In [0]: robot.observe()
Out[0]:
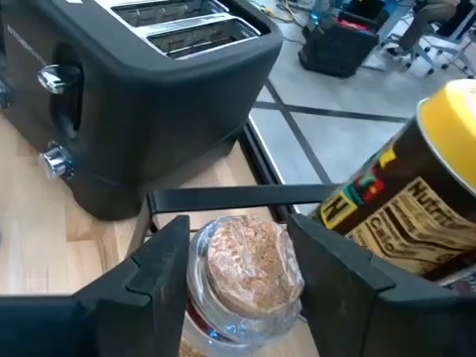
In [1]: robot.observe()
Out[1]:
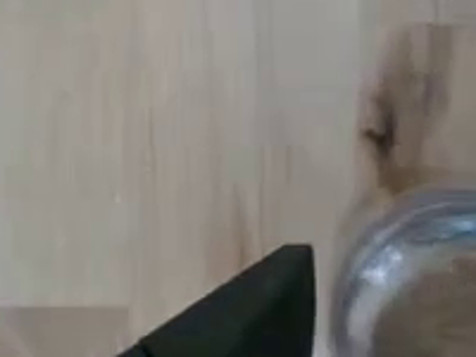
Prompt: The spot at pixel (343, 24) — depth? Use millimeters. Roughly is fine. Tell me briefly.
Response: Maybe 150 mm.

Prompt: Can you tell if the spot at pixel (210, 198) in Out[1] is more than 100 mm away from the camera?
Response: Yep.

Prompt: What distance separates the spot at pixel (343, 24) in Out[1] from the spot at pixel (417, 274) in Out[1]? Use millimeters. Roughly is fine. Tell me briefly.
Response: Close to 77 mm.

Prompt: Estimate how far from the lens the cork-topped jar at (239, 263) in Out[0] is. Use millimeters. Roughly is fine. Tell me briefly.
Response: It's 94 mm away.

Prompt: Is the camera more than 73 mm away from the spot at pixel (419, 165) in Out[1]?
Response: Yep.

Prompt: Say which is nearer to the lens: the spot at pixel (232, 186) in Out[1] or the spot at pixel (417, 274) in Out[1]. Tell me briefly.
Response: I'd say the spot at pixel (417, 274) in Out[1].

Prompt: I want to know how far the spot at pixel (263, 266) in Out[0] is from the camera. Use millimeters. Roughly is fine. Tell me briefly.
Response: Looks like 95 mm.

